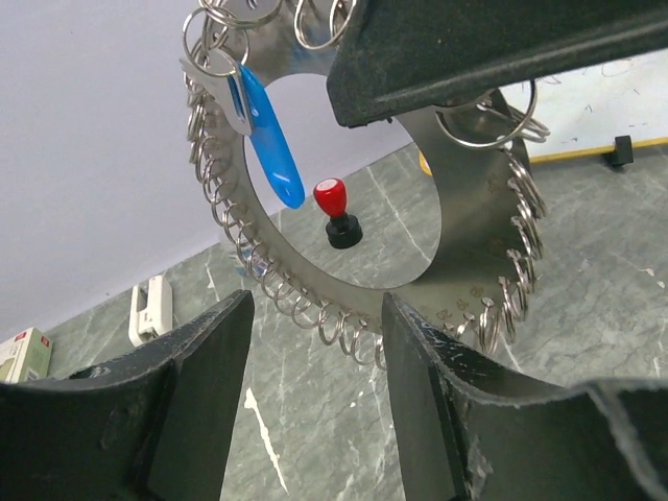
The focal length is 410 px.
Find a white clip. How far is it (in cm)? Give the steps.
Pixel: (149, 307)
Opposite edges: (131, 311), (171, 310)
Apparent size = √((171 − 131)² + (311 − 310)²) = 40 px
Actual size ≈ 4.3 cm
Depth = focal length × actual size / apparent size = 410 × 4.3 / 40 = 44.1 cm
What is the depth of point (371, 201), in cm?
53.9
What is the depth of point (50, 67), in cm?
43.8
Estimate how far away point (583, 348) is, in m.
0.290
